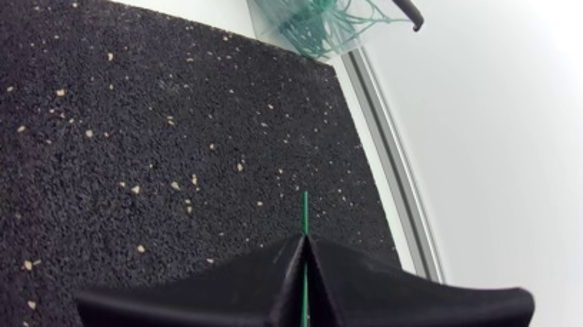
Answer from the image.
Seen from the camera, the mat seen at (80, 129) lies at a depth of 18.0 cm.
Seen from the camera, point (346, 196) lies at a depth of 39.6 cm.
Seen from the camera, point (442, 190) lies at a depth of 52.7 cm.
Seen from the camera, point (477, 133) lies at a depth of 48.3 cm.
